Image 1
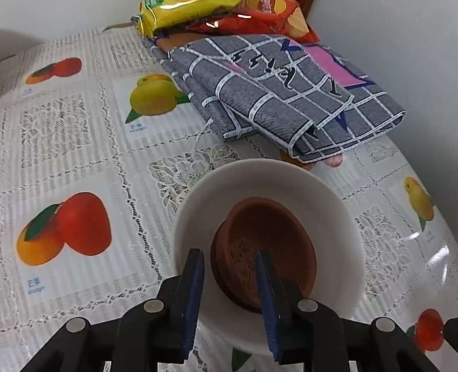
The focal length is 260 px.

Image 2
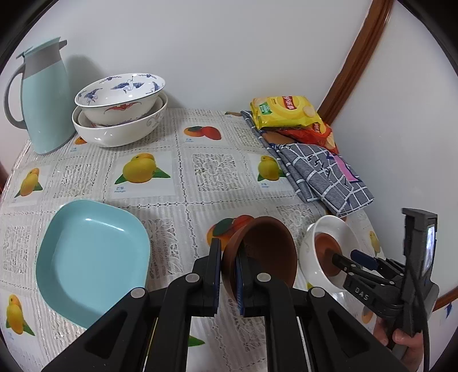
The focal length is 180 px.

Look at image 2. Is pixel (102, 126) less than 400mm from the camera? yes
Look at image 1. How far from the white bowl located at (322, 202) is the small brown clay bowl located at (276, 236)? roughly 42mm
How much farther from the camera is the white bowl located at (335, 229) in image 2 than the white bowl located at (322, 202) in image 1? 77mm
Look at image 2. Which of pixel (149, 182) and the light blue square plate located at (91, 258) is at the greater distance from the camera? pixel (149, 182)
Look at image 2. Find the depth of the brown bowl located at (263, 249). roughly 138mm
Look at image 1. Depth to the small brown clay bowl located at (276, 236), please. roughly 163mm
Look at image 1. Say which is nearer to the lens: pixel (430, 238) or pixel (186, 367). pixel (186, 367)
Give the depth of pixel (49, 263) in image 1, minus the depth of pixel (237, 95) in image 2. -288mm
